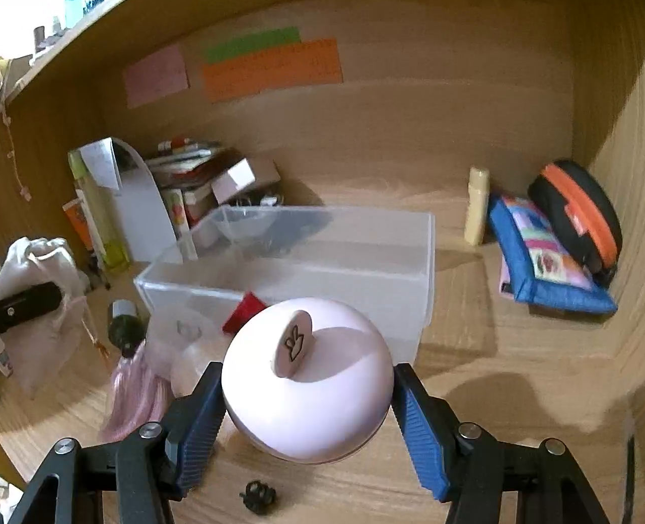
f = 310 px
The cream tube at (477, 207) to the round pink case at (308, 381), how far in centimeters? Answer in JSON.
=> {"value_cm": 34.2}
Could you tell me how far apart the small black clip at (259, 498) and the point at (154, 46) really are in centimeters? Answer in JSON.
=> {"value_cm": 59.9}
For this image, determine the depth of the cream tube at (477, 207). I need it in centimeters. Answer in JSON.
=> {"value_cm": 34.8}
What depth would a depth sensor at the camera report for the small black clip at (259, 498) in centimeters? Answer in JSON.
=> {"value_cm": 14.6}
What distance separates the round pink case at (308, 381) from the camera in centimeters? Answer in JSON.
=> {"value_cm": 8.8}
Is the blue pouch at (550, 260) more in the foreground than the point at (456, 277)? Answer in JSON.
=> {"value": true}
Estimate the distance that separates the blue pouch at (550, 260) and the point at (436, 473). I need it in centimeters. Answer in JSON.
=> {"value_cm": 26.4}
